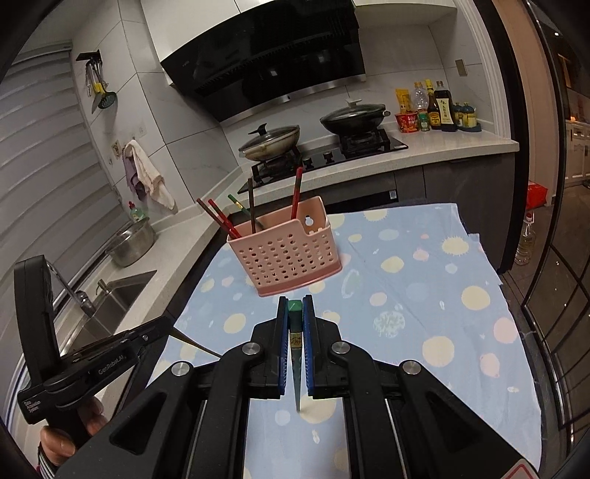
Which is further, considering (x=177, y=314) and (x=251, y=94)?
(x=251, y=94)

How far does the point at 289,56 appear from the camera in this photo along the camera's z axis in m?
0.83

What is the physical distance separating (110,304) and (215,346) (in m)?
0.66

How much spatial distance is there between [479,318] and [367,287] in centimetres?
21.1

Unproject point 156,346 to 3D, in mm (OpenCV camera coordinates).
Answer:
(-344, 243, 447)

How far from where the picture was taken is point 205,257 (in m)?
0.73

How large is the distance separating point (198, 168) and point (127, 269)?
1.893 feet

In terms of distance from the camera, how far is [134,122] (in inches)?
27.85

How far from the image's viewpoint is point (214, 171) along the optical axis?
1.11 m

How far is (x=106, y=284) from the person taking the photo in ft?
2.48

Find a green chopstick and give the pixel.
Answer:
(295, 341)

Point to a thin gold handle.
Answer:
[195,343]

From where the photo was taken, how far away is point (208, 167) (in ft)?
3.52

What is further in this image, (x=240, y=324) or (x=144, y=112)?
(x=144, y=112)

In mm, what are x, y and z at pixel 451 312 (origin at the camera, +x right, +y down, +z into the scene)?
(242, 100, 286)

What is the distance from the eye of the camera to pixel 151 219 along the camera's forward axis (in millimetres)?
1007

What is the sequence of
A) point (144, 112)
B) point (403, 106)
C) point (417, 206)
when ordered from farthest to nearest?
point (403, 106) → point (144, 112) → point (417, 206)

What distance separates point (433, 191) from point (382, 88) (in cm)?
73.0

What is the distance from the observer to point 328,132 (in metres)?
1.21
